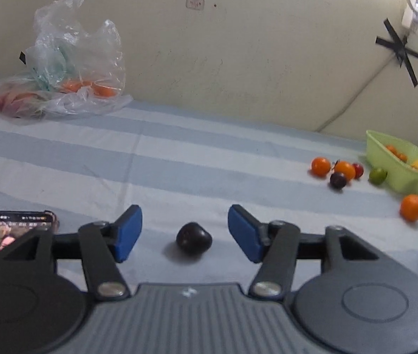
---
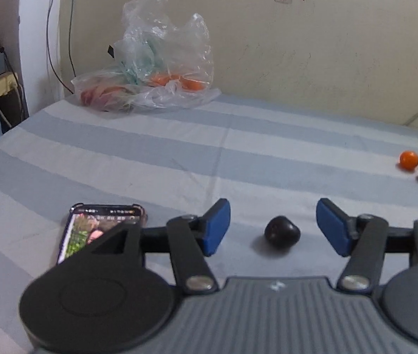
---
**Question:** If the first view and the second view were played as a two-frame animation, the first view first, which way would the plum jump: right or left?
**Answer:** Right.

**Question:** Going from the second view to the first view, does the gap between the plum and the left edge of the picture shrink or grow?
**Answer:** Shrink.

